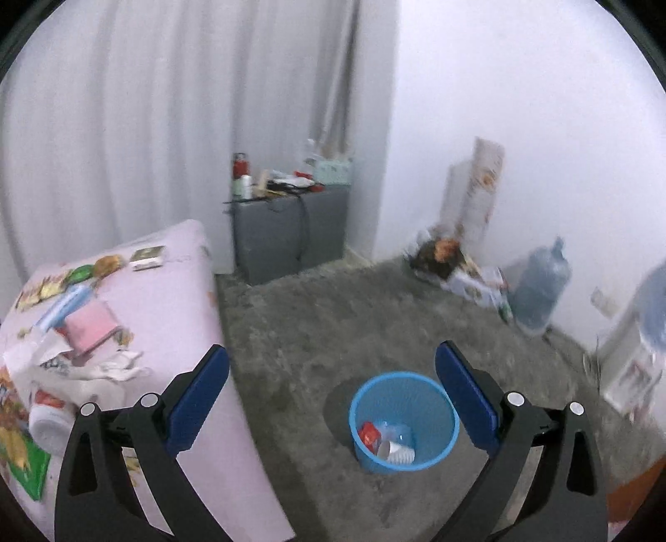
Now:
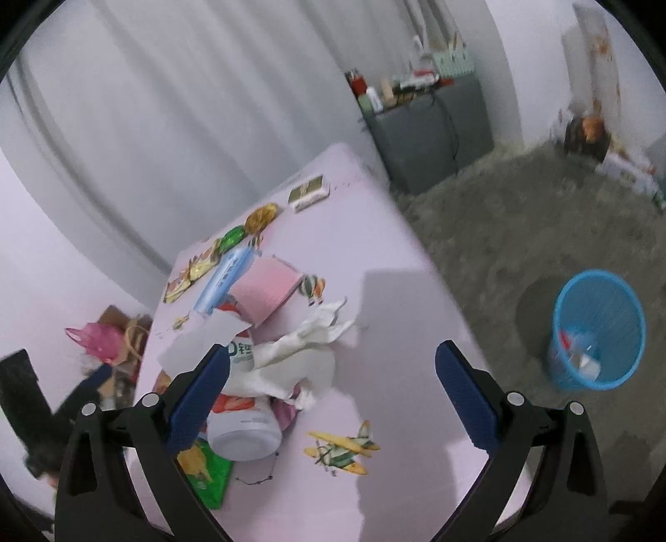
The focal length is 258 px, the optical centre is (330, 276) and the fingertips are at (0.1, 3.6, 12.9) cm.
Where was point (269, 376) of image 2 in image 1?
[74, 389]
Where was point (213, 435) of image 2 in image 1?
[33, 421]
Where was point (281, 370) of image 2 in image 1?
[82, 387]
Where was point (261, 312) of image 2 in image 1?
[82, 343]
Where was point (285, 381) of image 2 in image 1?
[86, 396]
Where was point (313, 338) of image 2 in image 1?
[110, 374]
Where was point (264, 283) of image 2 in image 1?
[90, 322]
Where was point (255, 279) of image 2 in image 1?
[85, 316]
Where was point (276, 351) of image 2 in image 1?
[83, 375]
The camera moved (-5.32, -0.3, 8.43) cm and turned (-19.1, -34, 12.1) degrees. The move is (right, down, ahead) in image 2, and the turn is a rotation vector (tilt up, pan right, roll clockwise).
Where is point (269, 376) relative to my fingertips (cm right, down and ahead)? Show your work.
In image 1: (74, 389)
Lens distortion: too large to triangulate
Estimated depth ≈ 18.2 cm
Right of the camera ≈ -4.6 cm
Down from the camera ≈ 7.6 cm
Offset = (right, down, depth) − fingertips = (-4.6, 7.6, 18.2) − (0.1, 3.6, 12.9) = (-4.7, 4.0, 5.3) cm
If I closed now, would that point be between the fingertips? no
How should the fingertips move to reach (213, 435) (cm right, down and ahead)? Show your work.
In image 1: (33, 421)
Lens distortion: too large to triangulate
Estimated depth ≈ 15.7 cm
Right of the camera ≈ -9.0 cm
Down from the camera ≈ 12.3 cm
Offset = (right, down, depth) − fingertips = (-9.0, 12.3, 15.7) − (0.1, 3.6, 12.9) = (-9.1, 8.7, 2.8) cm
If I closed now, would that point be between the fingertips? no
